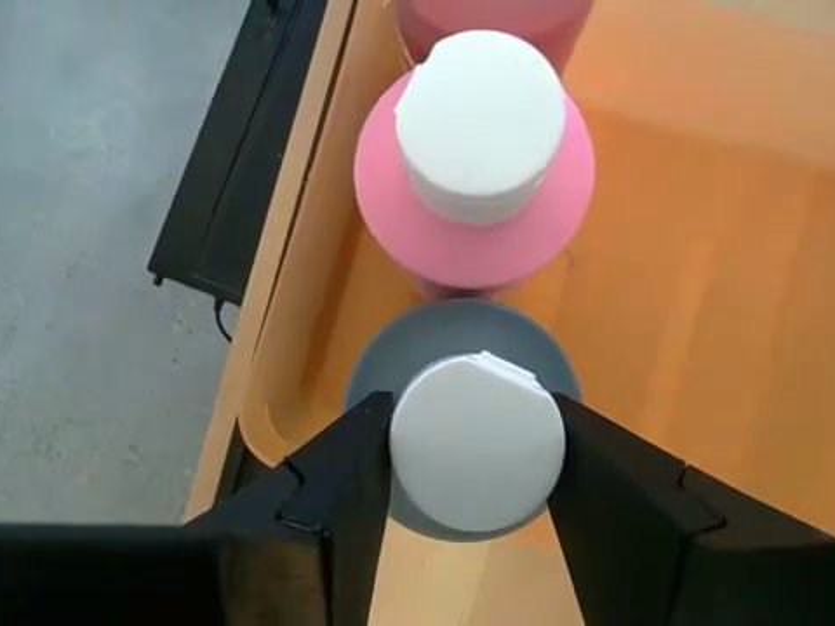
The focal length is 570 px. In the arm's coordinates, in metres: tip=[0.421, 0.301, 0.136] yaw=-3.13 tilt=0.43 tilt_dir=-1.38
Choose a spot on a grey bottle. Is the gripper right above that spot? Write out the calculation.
Grey bottle: at (463, 376)
Spot straight below the gripper: (464, 416)
Error right in the picture ≈ 0.000 m
Error up in the picture ≈ 0.008 m
Picture right, in the arm's axes = (cos(yaw), sin(yaw)) = (cos(-3.13), sin(-3.13)) = (-1.000, -0.012)
Picture up, in the arm's axes = (-sin(yaw), cos(yaw)) = (0.012, -1.000)
Move = error right · picture right + error up · picture up = 0.000 · (-1.000, -0.012) + 0.008 · (0.012, -1.000) = (0.000, -0.008) m
New position = tip + move = (0.421, 0.301) + (0.000, -0.008) = (0.421, 0.293) m
Distance to move = √(0.000² + (-0.008)²) = 0.008 m
Lined up (within 0.02 m)? 0.008 < 0.02, so yes
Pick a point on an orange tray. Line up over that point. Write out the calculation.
Orange tray: at (755, 261)
Spot straight below the gripper: (464, 416)
Error right in the picture ≈ 0.126 m
Error up in the picture ≈ 0.052 m
Picture right, in the arm's axes = (cos(yaw), sin(yaw)) = (cos(-3.13), sin(-3.13)) = (-1.000, -0.012)
Picture up, in the arm's axes = (-sin(yaw), cos(yaw)) = (0.012, -1.000)
Move = error right · picture right + error up · picture up = 0.126 · (-1.000, -0.012) + 0.052 · (0.012, -1.000) = (-0.125, -0.054) m
New position = tip + move = (0.421, 0.301) + (-0.125, -0.054) = (0.296, 0.247) m
Distance to move = √((-0.125)² + (-0.054)²) = 0.136 m
Lined up before moving (within 0.02 m)? 0.136 ≥ 0.02, so no
